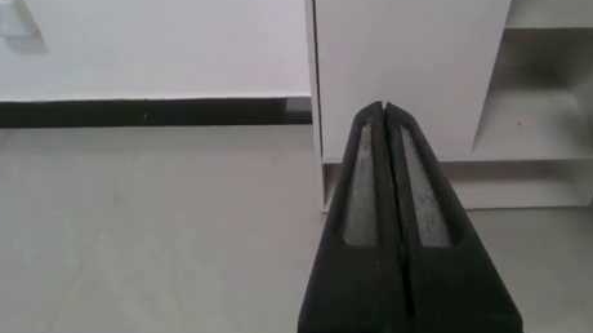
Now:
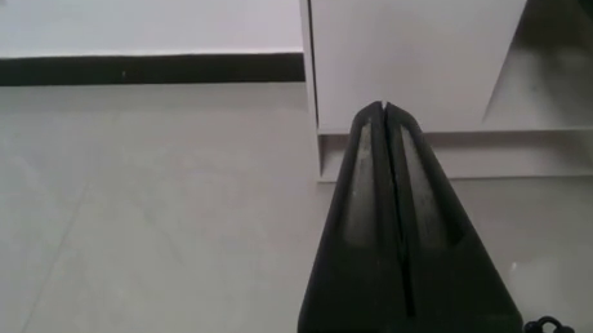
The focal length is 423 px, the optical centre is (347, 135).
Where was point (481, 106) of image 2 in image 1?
[470, 136]
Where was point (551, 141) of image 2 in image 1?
[539, 175]
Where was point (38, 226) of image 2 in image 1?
[58, 252]
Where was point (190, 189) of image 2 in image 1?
[202, 218]
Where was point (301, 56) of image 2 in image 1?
[307, 97]
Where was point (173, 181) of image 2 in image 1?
[186, 211]
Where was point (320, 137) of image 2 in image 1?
[324, 166]
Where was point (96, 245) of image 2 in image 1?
[111, 270]
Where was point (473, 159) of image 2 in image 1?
[467, 191]
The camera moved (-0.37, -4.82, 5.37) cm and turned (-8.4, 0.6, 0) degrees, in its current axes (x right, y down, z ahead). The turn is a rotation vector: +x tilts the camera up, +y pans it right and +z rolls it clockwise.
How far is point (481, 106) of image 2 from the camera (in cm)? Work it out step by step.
Same point in image 1: (470, 136)
Lens distortion: small
Corrected for the turn = (470, 136) rotated by (8.4, -0.6, 0) degrees = (466, 74)
Parallax in y = 74 - 106 = -32 px
Pixels from centre = 74 - 135 = -61 px
Depth = (focal length * move down - pixels from centre * move ahead) / parallax = (423 * (-4.82) - (-61) * 5.37) / (-32) = (-2038.86 - (-327.57)) / (-32) = -1711.29 / (-32) = 53.5 cm
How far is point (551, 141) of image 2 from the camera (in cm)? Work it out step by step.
Same point in image 1: (539, 175)
Lens distortion: small
Corrected for the turn = (539, 175) rotated by (8.4, -0.6, 0) degrees = (533, 113)
Parallax in y = 113 - 141 = -28 px
Pixels from centre = 113 - 135 = -22 px
Depth = (focal length * move down - pixels from centre * move ahead) / parallax = (423 * (-4.82) - (-22) * 5.37) / (-28) = (-2038.86 - (-118.14)) / (-28) = -1920.72 / (-28) = 68.6 cm
